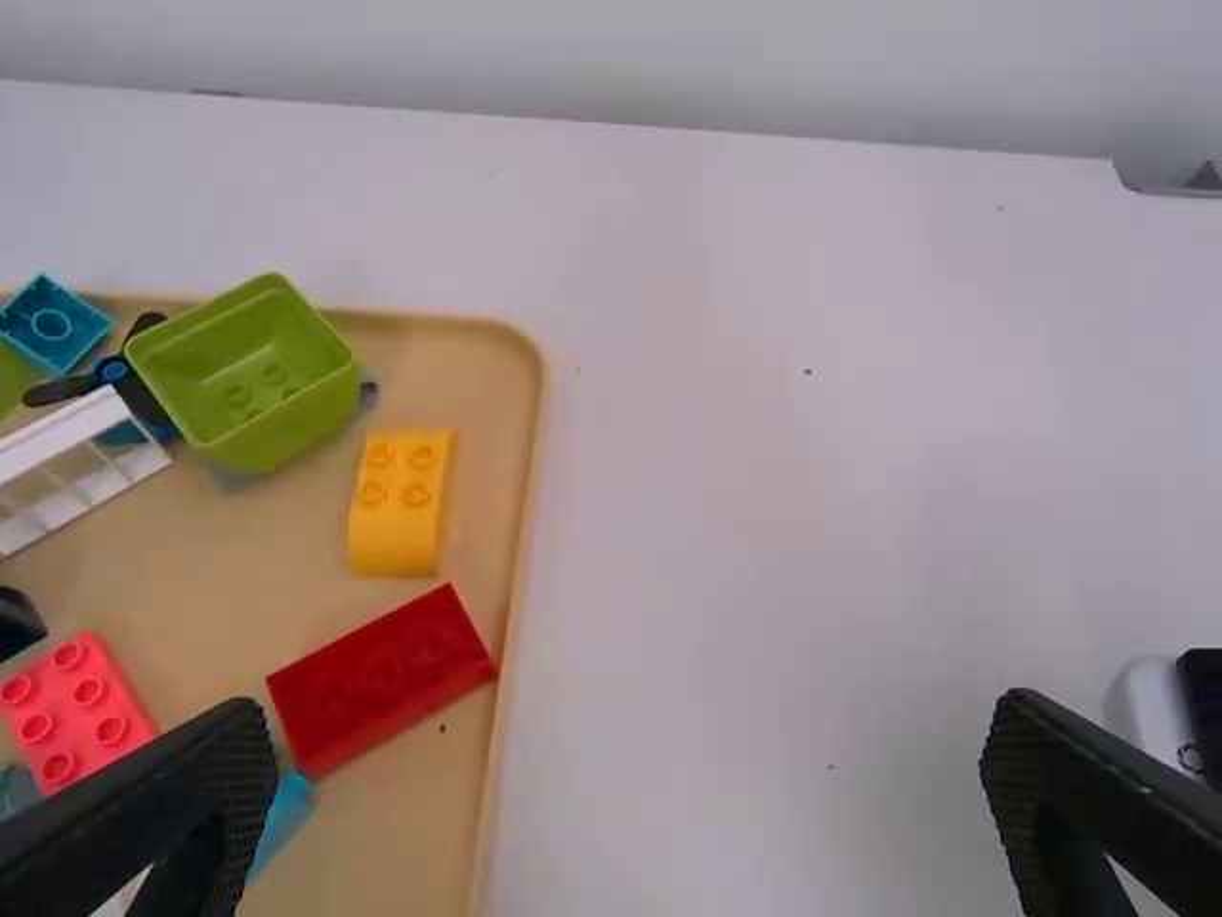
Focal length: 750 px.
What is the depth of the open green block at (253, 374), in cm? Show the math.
Actual span ≈ 6.9 cm
Opposite edges: (203, 304), (308, 450)
Span in pixels = √((308 − 203)² + (450 − 304)²) = 180 px
Depth = focal length × actual span / span in pixels = 750 × 6.9 / 180 = 28.8 cm
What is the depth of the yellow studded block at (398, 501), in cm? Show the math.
Actual span ≈ 5.7 cm
Opposite edges: (390, 575), (406, 429)
Span in pixels = √((406 − 390)² + (575 − 429)²) = 147 px
Depth = focal length × actual span / span in pixels = 750 × 5.7 / 147 = 29.1 cm
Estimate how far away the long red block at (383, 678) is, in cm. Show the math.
Actual span ≈ 6.4 cm
Opposite edges: (285, 731), (476, 630)
Span in pixels = √((476 − 285)² + (731 − 630)²) = 216 px
Depth = focal length × actual span / span in pixels = 750 × 6.4 / 216 = 22.2 cm
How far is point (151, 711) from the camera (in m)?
0.250
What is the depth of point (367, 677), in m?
0.237
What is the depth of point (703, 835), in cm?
23.9
